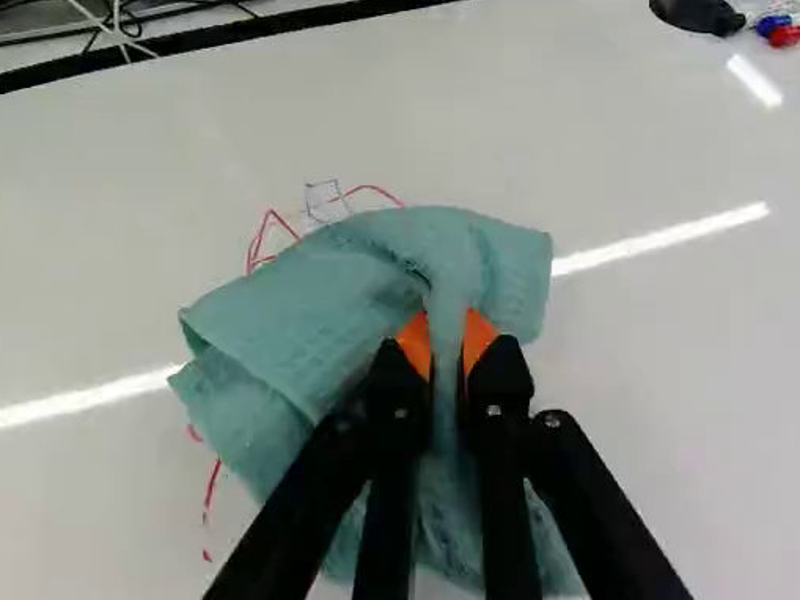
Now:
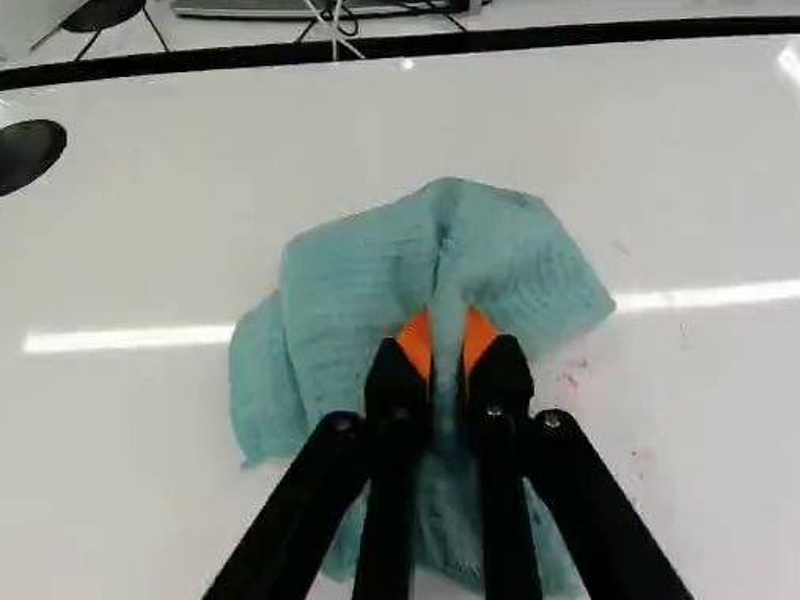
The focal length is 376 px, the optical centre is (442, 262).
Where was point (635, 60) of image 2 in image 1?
[420, 24]
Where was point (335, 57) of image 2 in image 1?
[128, 60]
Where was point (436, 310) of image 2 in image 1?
moved
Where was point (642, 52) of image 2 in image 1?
[427, 16]
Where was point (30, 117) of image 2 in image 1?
out of view
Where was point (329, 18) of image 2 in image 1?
[112, 24]
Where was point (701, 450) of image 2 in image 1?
hidden
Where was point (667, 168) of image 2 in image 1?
[436, 118]
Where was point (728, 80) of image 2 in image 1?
[504, 31]
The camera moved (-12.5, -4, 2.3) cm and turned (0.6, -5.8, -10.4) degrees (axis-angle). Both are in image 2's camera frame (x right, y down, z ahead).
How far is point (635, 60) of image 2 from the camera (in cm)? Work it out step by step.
Match in image 1: (420, 24)
Lens distortion: small
Corrected for the turn = (420, 24) rotated by (-0.6, 5.8, 10.4) degrees = (501, 32)
Parallax in x = 501 − 635 = -134 px
Pixels from centre = 501 − 442 = 59 px
Depth = (focal length × move right − pixels from centre × move ahead) ÷ parallax = (376 × (-12.5) − 59 × 2.3) ÷ (-134) = (-4700 − 135.7) ÷ (-134) = -4835.7 ÷ (-134) = 36.1 cm
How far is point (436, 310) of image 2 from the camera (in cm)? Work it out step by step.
Match in image 1: it moved, so can't triangulate
Depth by eye ≈ 16.2 cm
